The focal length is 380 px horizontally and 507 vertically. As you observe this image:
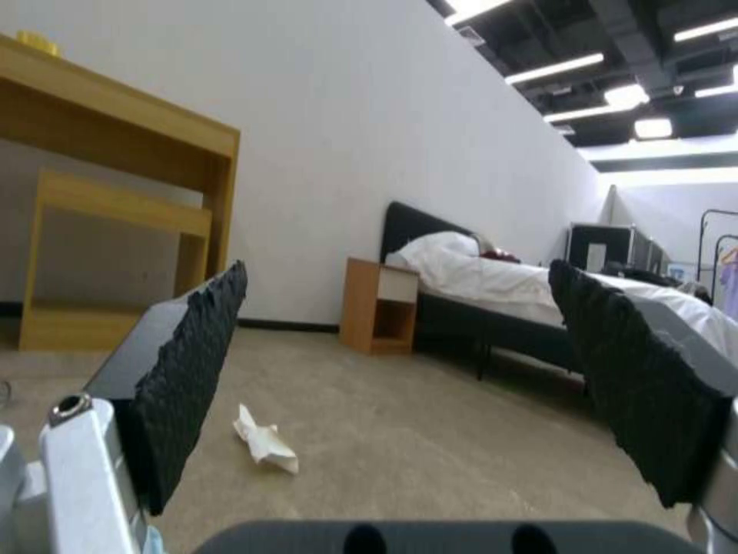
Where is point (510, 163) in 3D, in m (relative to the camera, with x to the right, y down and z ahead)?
(1.457, -0.885, 3.961)

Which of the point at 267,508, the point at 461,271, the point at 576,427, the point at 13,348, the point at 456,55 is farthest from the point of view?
the point at 456,55

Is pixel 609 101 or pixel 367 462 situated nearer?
pixel 367 462

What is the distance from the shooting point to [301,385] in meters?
1.550

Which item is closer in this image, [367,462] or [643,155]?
[367,462]

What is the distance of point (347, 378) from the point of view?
5.705 feet

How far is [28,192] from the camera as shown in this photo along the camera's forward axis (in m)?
1.614

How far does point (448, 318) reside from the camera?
8.025 feet

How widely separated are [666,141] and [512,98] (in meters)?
4.819

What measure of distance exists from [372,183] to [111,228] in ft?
5.460

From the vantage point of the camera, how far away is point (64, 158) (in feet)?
5.502

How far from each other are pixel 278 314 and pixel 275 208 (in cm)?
50.6

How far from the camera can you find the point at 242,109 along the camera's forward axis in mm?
2181

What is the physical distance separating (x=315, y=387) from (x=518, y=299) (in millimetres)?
1204

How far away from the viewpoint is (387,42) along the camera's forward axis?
2814 millimetres

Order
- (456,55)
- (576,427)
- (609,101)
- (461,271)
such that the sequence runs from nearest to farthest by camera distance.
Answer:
(576,427) → (461,271) → (456,55) → (609,101)

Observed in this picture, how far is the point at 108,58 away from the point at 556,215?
463.7cm

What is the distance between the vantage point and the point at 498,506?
958 millimetres

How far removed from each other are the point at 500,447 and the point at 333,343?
127.4 cm

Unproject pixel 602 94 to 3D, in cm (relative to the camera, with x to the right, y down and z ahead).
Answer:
(414.8, -244.5, 675.4)

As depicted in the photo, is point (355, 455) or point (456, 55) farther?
point (456, 55)

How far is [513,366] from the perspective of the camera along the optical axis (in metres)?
2.839

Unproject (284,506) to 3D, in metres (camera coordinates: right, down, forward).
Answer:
(-0.186, 0.367, 0.792)
